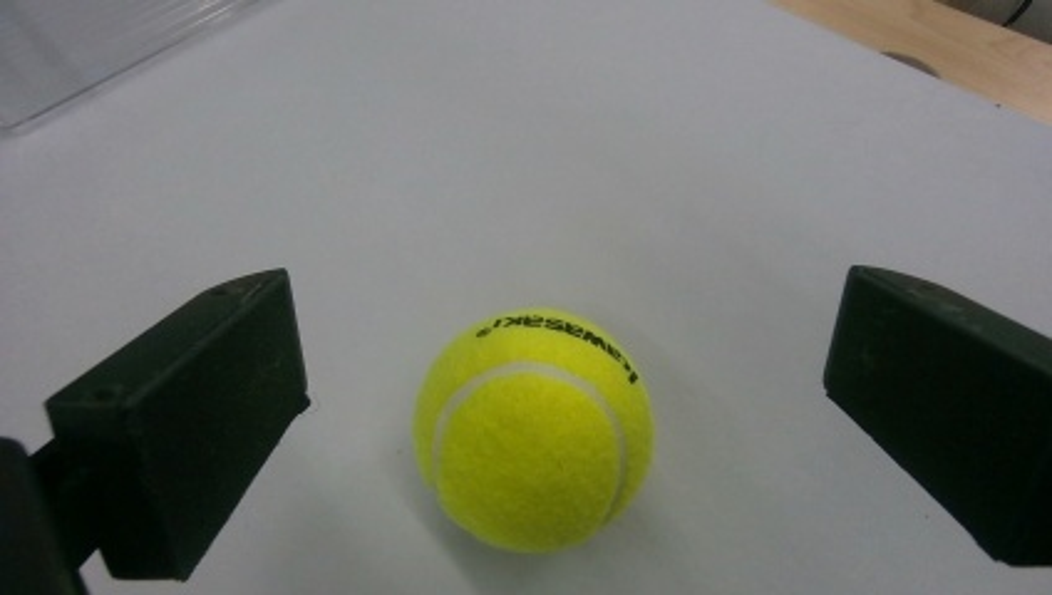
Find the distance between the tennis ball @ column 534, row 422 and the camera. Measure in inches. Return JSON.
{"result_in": 4.9}

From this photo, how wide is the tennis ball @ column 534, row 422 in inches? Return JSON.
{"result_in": 2.5}

